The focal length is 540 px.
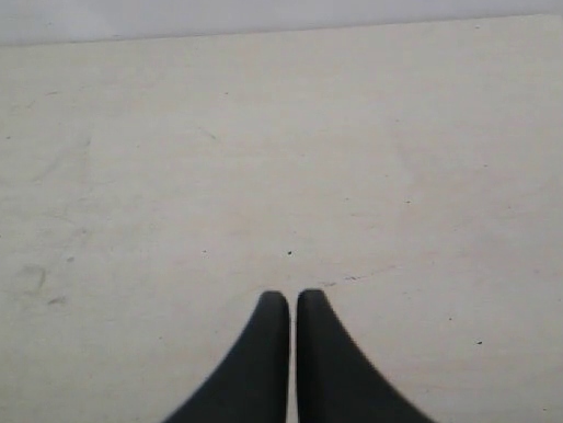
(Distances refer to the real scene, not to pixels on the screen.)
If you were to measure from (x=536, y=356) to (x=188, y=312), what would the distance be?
20.2 cm

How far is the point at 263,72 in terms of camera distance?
589 millimetres

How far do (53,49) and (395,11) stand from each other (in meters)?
0.424

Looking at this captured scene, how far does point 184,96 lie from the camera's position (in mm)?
557

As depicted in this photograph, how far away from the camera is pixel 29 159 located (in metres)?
0.481

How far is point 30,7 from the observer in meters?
0.639

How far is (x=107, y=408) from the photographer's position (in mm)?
296

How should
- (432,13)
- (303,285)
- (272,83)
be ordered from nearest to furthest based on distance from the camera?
1. (303,285)
2. (272,83)
3. (432,13)

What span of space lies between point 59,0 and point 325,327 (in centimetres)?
65.7

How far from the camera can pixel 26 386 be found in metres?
0.309

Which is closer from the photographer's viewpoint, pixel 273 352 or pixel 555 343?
pixel 273 352

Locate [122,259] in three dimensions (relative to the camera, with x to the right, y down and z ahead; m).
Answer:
(-0.110, 0.033, 0.380)

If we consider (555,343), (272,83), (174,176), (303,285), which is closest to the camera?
(555,343)

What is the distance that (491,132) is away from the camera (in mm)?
473

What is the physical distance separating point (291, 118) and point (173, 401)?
0.294m

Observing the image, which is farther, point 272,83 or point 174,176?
point 272,83

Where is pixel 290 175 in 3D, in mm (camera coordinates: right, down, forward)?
(8, -29, 441)

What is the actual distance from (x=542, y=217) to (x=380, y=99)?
0.206m

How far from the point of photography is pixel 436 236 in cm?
37.8

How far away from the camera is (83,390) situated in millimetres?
305

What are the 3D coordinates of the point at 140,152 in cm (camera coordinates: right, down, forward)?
(-12.5, -5.2, 48.1)

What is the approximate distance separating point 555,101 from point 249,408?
1.728 ft

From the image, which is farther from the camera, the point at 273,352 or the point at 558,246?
the point at 558,246
